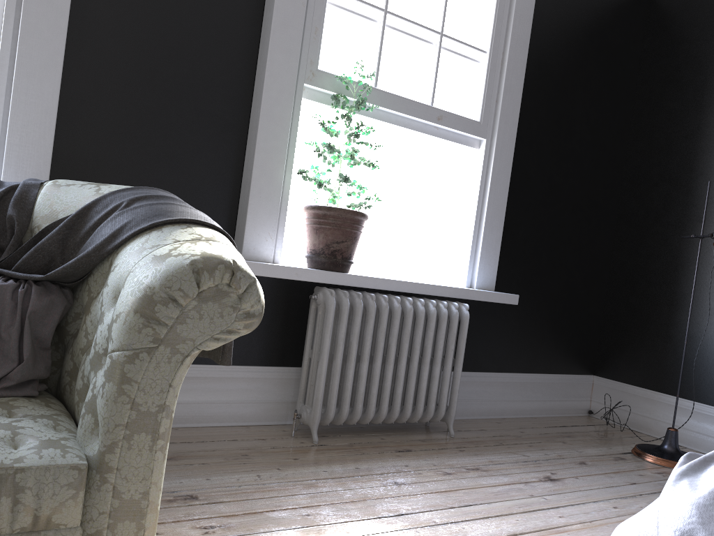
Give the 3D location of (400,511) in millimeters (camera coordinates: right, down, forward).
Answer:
(177, 938, 2506)

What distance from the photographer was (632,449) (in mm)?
4100

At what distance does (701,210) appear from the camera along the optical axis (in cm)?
448

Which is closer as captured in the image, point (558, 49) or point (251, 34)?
point (251, 34)

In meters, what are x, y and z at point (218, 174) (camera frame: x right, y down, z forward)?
(-0.73, -0.56, 3.26)

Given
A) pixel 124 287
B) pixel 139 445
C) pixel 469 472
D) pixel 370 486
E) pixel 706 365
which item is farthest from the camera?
pixel 706 365

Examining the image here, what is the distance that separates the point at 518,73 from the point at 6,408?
3.63 meters

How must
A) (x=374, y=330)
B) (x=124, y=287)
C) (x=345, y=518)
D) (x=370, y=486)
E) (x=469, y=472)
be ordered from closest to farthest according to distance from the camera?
1. (x=124, y=287)
2. (x=345, y=518)
3. (x=370, y=486)
4. (x=469, y=472)
5. (x=374, y=330)

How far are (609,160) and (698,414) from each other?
2024mm

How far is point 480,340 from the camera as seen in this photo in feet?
14.3

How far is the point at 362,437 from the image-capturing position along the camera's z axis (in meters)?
3.51

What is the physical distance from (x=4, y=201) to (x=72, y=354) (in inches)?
25.2

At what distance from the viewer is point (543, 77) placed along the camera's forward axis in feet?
14.7

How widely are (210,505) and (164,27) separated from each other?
7.36 feet

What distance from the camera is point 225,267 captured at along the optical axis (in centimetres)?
155

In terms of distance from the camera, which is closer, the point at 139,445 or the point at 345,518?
the point at 139,445

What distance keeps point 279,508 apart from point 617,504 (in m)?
1.66

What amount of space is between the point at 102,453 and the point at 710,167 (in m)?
4.52

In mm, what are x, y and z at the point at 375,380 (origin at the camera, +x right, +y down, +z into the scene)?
(103, 560, 3451)

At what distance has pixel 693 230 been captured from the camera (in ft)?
14.8

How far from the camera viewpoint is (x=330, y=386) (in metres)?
3.33

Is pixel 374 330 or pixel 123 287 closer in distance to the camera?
pixel 123 287

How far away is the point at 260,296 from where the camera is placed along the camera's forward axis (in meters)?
1.62
